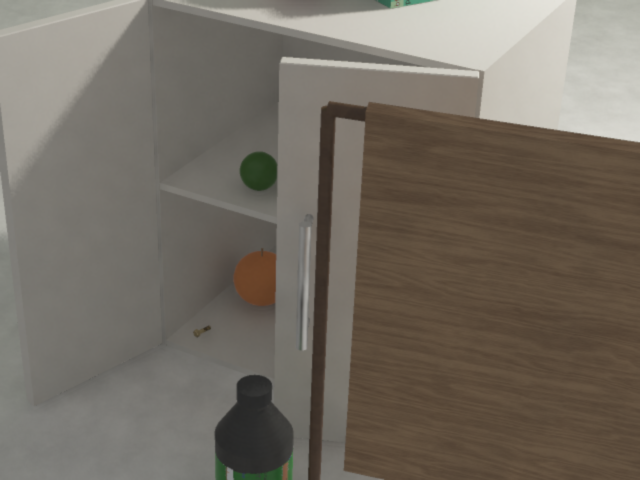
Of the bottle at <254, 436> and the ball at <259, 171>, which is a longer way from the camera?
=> The ball
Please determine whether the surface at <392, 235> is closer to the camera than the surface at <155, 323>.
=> Yes
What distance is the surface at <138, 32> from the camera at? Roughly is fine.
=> 1130 millimetres
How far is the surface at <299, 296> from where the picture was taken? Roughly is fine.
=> 1064 millimetres
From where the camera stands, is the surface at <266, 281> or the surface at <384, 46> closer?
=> The surface at <384, 46>
